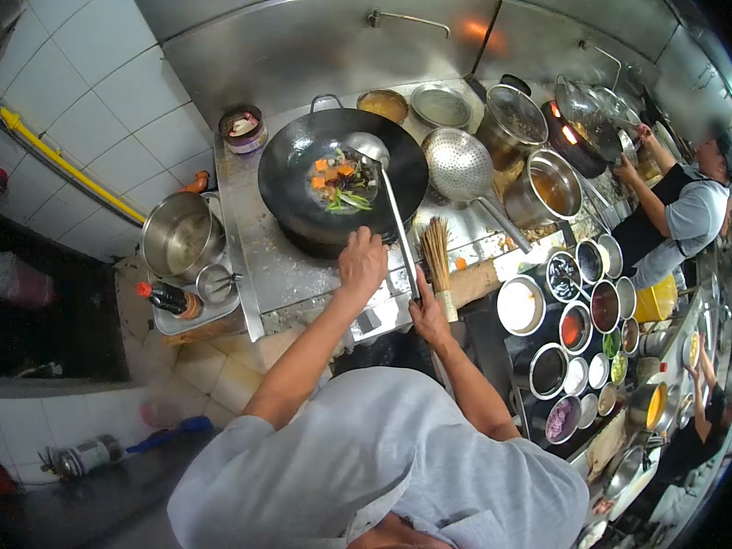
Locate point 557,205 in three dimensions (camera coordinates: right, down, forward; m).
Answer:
(0.657, -0.224, 0.775)

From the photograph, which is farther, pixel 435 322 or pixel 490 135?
pixel 490 135

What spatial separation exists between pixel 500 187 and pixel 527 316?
447mm

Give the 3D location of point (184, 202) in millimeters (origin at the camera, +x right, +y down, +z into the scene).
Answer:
(-620, -243, 792)

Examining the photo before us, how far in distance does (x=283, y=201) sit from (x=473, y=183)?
579 millimetres

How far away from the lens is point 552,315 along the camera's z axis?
2.522 feet

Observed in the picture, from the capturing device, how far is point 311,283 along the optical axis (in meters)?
0.79

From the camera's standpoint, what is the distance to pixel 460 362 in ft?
1.66

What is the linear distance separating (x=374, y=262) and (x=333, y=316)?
0.394 feet

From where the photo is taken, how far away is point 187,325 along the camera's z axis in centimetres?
74.7

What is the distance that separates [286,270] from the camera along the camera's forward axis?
78.6 centimetres

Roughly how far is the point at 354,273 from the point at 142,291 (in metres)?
0.52

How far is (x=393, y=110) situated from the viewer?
848 millimetres

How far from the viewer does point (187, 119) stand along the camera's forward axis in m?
0.85

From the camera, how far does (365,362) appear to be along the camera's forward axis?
4.282 ft

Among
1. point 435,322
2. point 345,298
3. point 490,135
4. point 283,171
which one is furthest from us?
point 490,135

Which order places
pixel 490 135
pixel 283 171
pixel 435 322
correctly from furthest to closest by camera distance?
pixel 490 135
pixel 283 171
pixel 435 322

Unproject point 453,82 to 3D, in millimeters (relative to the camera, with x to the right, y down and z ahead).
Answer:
(397, -825, 975)

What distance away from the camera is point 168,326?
28.75 inches

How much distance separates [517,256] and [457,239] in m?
0.21

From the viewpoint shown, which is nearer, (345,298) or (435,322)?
(345,298)

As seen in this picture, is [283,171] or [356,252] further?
[283,171]

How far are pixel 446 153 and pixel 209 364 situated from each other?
1468 millimetres
